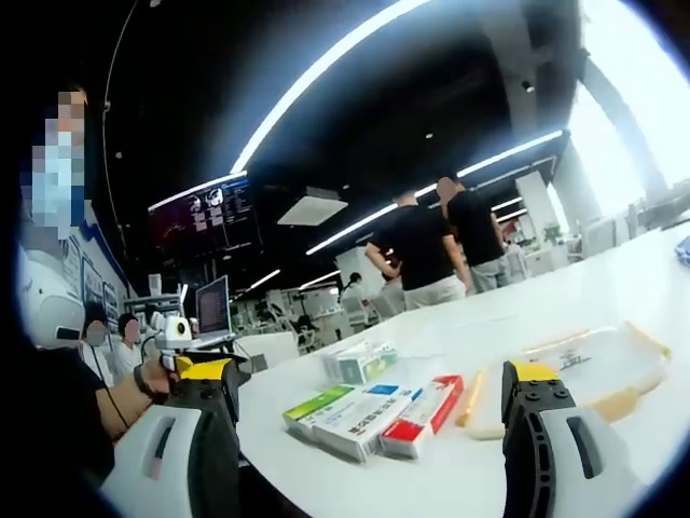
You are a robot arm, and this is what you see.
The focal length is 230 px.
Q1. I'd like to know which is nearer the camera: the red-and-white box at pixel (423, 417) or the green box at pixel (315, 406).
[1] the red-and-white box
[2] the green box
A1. 1

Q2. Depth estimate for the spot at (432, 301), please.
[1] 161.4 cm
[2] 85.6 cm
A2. 1

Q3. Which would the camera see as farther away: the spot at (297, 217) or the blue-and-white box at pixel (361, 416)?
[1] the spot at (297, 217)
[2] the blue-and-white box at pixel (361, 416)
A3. 1

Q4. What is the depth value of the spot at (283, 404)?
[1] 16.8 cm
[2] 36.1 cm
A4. 2

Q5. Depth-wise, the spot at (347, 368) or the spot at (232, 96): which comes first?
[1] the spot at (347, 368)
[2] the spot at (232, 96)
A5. 1

